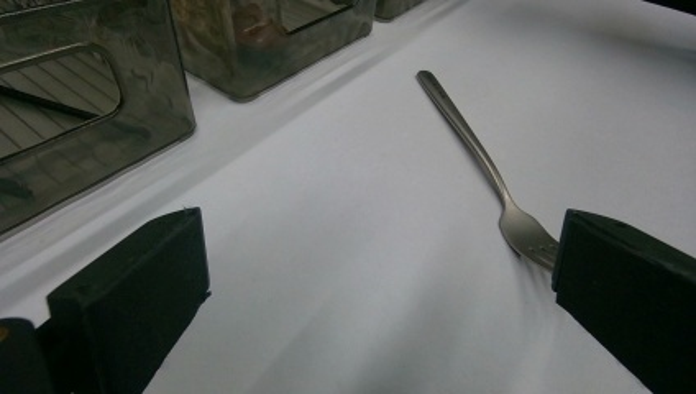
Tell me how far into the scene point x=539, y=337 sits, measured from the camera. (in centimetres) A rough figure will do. About 14cm
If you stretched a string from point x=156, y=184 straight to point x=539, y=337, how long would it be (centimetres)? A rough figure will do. About 19cm
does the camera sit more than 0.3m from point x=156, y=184 No
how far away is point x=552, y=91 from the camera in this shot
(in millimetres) About 276mm
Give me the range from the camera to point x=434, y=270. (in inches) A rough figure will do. About 6in
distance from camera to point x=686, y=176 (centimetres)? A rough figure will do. About 22cm
